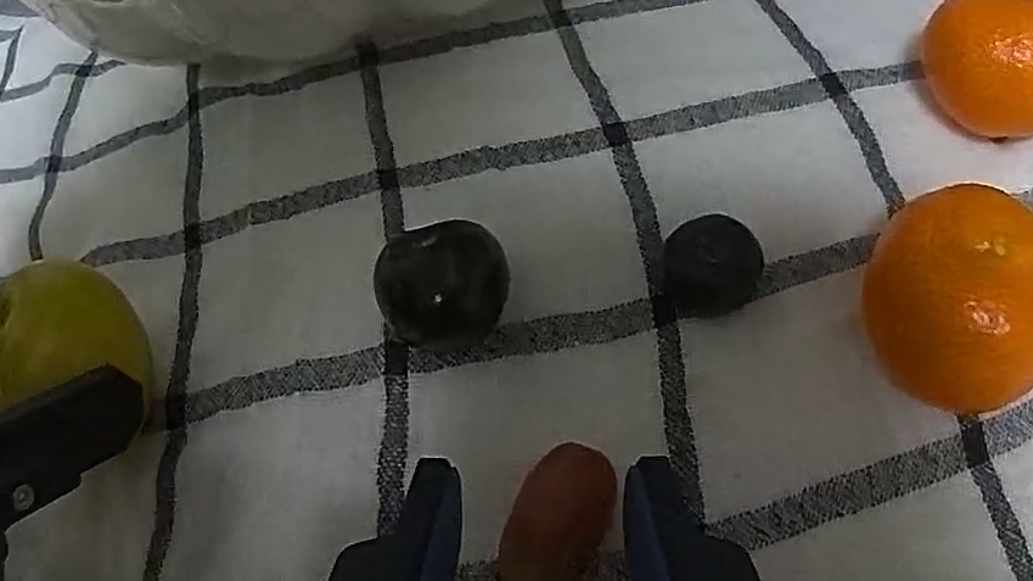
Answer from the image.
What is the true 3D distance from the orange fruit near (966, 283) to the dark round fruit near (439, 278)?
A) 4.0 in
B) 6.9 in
A) 4.0 in
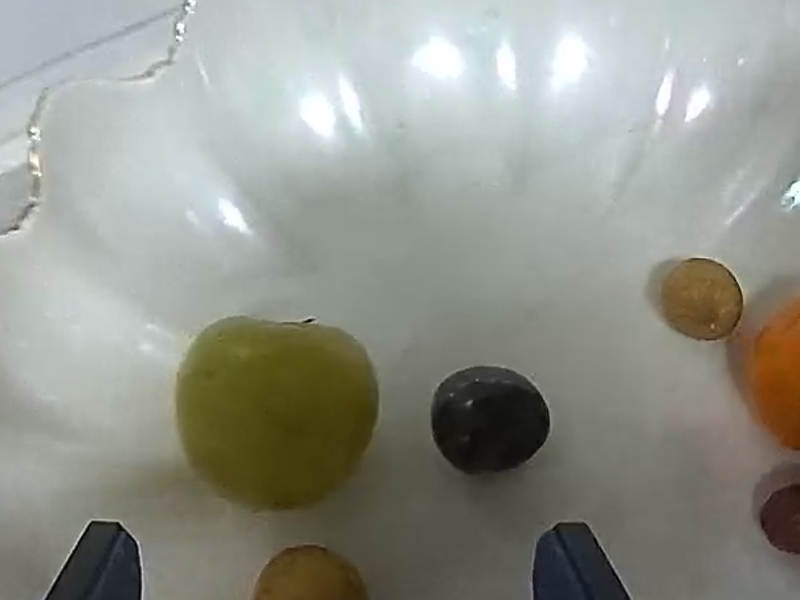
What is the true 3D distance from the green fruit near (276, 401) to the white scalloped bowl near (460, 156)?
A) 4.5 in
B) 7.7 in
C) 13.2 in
A) 4.5 in
